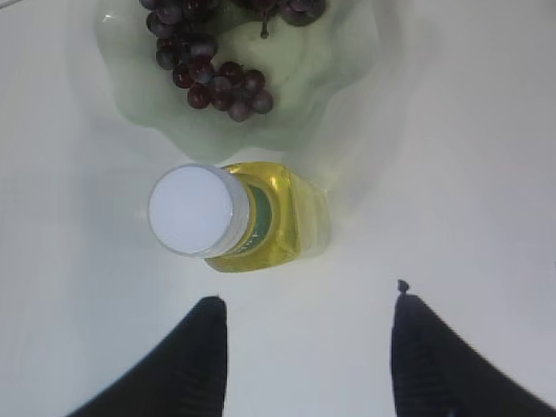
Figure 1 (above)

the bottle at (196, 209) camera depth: 21.9cm
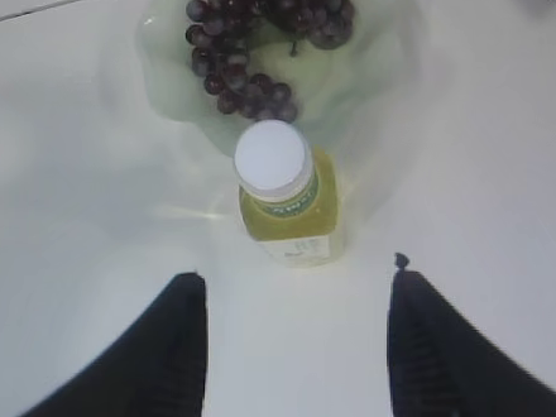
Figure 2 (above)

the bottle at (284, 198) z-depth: 32.8cm
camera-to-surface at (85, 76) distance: 57.9cm
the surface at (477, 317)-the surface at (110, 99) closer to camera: The surface at (477, 317)
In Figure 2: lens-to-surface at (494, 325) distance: 48.0cm
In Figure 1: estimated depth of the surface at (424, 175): 39.8cm
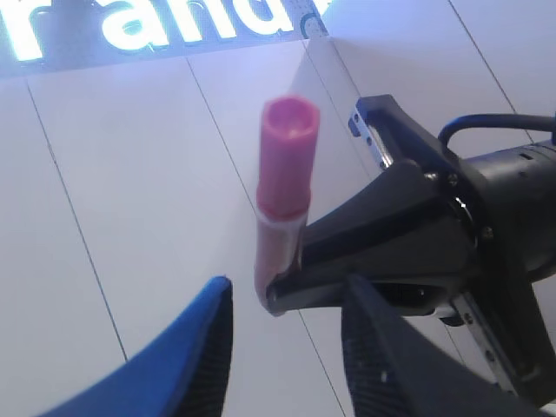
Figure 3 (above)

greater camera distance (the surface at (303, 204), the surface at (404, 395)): The surface at (303, 204)
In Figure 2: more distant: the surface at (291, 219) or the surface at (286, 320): The surface at (286, 320)
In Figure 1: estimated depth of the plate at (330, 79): 39.5cm
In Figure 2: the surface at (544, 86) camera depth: 51.5cm
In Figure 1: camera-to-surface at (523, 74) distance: 38.5cm
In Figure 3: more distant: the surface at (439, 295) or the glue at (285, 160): The surface at (439, 295)
